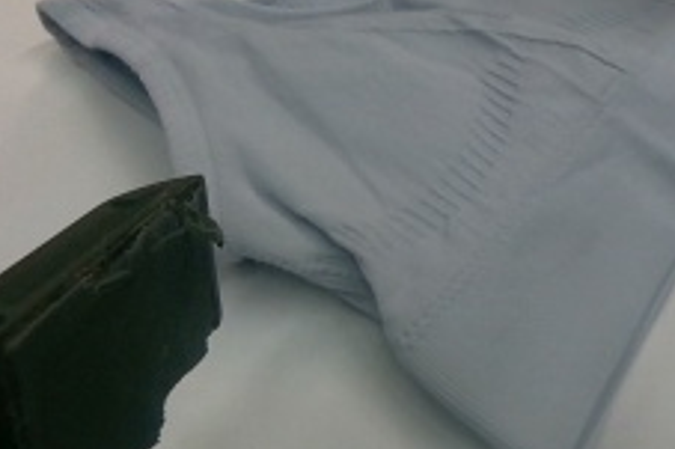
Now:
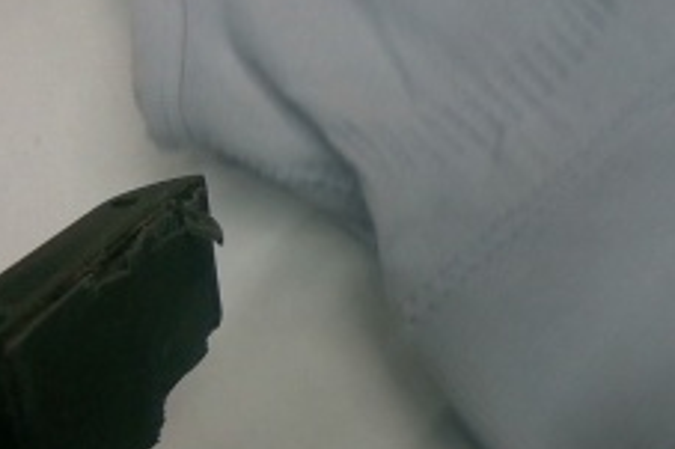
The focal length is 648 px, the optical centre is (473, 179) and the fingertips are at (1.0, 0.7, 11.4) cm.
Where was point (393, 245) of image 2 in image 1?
[387, 300]
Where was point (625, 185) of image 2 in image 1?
[535, 244]
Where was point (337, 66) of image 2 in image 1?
[328, 190]
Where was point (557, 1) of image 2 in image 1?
[470, 129]
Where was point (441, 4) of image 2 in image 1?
[391, 140]
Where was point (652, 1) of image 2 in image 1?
[533, 122]
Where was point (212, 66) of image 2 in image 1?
[240, 200]
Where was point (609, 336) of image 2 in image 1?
[540, 343]
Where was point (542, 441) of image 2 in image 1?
[509, 412]
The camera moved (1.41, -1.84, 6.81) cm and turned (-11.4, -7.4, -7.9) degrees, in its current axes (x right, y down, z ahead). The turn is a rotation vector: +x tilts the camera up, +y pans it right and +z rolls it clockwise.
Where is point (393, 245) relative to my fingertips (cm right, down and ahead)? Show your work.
In image 1: (387, 300)
Lens distortion: small
Without the rotation = (387, 300) rotated by (11.4, 7.4, 7.9) degrees = (465, 163)
Shift in y = 163 − 245 = -82 px
Pixels from centre = 163 − 179 = -16 px
Depth = (focal length × move down − pixels from centre × move ahead) ÷ shift = (648 × (-1.84) − (-16) × 6.81) ÷ (-82) = (-1192.32 − (-108.96)) ÷ (-82) = -1083.36 ÷ (-82) = 13.2 cm
Right of the camera = (x − centre x) × depth ÷ focal length = (393 − 473) × 13.2 ÷ 648 = -1.6 cm
Down from the camera = (y − centre y) × depth ÷ focal length = (245 − 179) × 13.2 ÷ 648 = 1.3 cm
Offset = (right, down, depth) − fingertips = (-1.6, 1.3, 13.2) − (1.0, 0.7, 11.4) = (-2.6, 0.6, 1.8) cm
Is that point where the fingertips would close? no
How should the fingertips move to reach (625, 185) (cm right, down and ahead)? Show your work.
In image 1: (535, 244)
Lens distortion: small
Without the rotation = (535, 244) rotated by (11.4, 7.4, 7.9) degrees = (620, 129)
Shift in y = 129 − 185 = -56 px
Pixels from centre = 129 − 179 = -50 px
Depth = (focal length × move down − pixels from centre × move ahead) ÷ shift = (648 × (-1.84) − (-50) × 6.81) ÷ (-56) = (-1192.32 − (-340.5)) ÷ (-56) = -851.82 ÷ (-56) = 15.2 cm
Right of the camera = (x − centre x) × depth ÷ focal length = (625 − 473) × 15.2 ÷ 648 = 3.6 cm
Down from the camera = (y − centre y) × depth ÷ focal length = (185 − 179) × 15.2 ÷ 648 = 0.1 cm
Offset = (right, down, depth) − fingertips = (3.6, 0.1, 15.2) − (1.0, 0.7, 11.4) = (2.6, -0.6, 3.8) cm
Is that point where the fingertips would close? no
